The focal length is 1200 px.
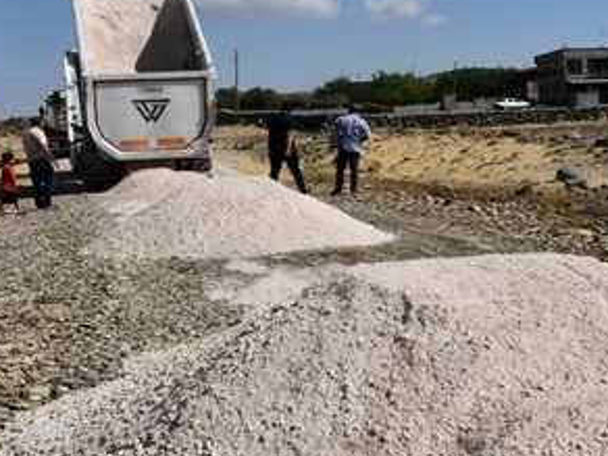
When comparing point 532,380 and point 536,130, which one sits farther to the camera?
point 536,130

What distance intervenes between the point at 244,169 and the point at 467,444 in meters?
23.5

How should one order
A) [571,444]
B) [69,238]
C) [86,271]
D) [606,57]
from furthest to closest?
1. [606,57]
2. [69,238]
3. [86,271]
4. [571,444]

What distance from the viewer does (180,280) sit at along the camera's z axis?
11258mm

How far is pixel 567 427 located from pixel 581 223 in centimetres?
1131

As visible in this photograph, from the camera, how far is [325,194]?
20.3 meters

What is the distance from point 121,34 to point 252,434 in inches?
646

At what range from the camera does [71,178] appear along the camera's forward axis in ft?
76.8

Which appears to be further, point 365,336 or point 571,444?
point 365,336

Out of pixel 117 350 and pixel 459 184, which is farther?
pixel 459 184

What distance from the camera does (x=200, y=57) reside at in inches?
776

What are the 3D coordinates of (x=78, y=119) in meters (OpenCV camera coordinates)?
(-3.78, -1.82, 20.30)

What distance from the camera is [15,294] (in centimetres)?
1050

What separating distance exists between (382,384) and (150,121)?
46.4 feet

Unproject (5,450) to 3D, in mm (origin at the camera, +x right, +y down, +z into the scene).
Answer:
(-1471, 1099, 6029)

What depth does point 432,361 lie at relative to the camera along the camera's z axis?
17.5 feet

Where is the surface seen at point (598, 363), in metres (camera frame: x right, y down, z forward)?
(1.34, 0.61, 5.37)

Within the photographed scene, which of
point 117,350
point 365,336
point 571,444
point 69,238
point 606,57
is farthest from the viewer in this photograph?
point 606,57

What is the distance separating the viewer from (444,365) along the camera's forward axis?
531 centimetres

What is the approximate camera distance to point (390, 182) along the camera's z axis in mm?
24612

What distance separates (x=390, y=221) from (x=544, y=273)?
33.1 ft

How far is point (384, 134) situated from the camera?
44434 millimetres

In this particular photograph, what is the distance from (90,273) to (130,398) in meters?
5.52
